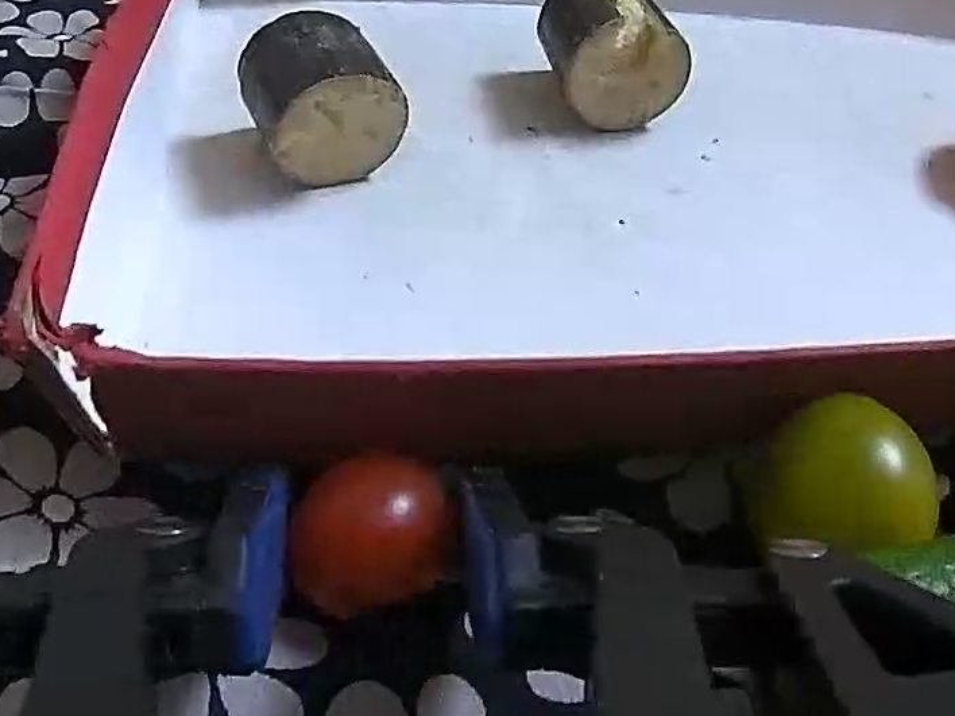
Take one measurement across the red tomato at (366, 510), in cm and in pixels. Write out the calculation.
True size ≈ 2.1 cm
Endpoints: (353, 457), (390, 606)
Size in the image = √((390 − 353)² + (606 − 457)²) = 154 px
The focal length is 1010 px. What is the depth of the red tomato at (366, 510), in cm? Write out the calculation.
Depth = focal length × true size / size in the image = 1010 × 2.1 / 154 = 13.8 cm
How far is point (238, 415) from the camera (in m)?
0.156
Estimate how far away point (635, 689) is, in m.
0.071
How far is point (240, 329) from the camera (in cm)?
20.3
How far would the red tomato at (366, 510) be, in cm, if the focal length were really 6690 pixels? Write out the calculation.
Depth = focal length × true size / size in the image = 6690 × 2.1 / 154 = 91.2 cm
